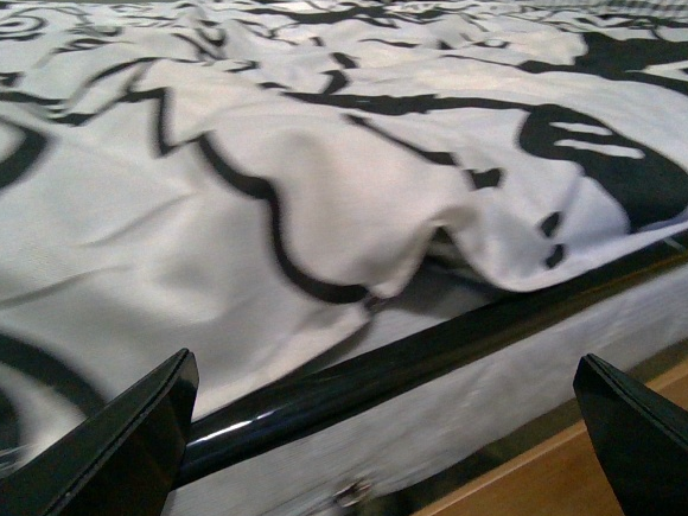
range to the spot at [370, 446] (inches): 6.6
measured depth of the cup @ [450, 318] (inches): No cup visible.
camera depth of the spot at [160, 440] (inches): 3.3
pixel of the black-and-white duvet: [259, 158]
